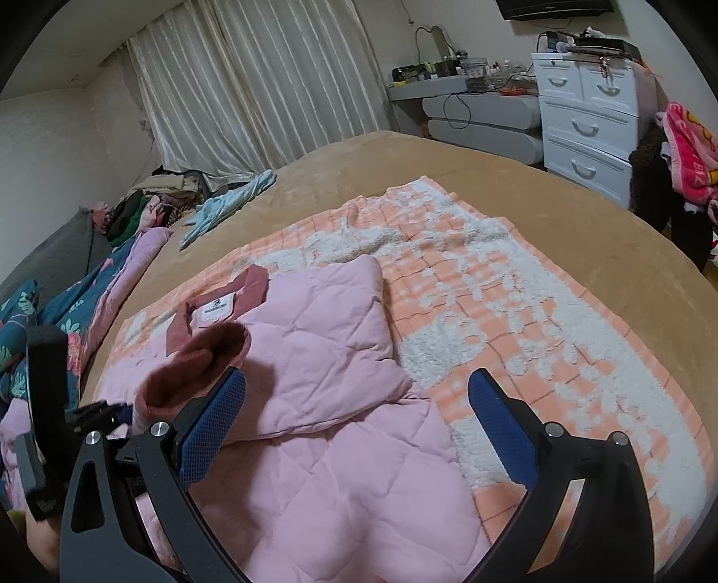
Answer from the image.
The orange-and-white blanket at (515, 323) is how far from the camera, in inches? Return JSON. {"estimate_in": 9.9}
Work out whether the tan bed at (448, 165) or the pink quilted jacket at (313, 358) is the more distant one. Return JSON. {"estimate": "tan bed"}
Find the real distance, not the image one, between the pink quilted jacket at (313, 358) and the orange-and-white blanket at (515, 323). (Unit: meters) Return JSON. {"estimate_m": 0.208}
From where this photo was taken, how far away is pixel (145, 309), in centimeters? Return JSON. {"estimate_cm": 64.8}
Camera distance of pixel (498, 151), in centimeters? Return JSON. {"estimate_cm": 124.0}
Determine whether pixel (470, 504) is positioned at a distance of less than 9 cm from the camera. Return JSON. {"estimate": false}
